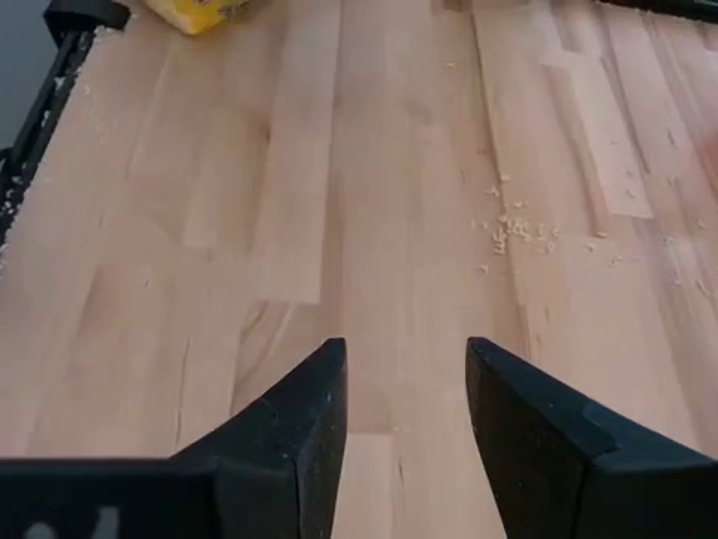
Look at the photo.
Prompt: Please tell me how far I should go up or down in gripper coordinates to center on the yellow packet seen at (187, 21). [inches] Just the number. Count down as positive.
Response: -4.3

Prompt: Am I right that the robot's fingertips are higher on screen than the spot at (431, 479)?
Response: yes

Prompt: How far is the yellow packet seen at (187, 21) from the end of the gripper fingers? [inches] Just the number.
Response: 15.5

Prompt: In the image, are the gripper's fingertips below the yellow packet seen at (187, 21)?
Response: yes

